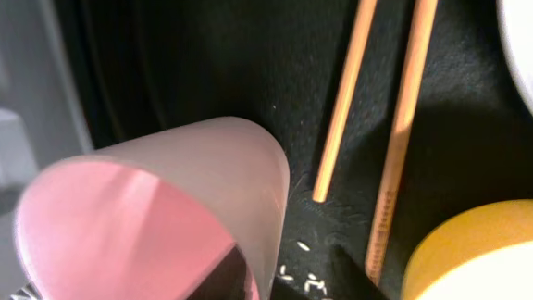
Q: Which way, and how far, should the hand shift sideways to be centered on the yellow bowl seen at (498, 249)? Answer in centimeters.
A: Maybe 8 cm right.
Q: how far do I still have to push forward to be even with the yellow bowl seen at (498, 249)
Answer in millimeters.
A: 16 mm forward.
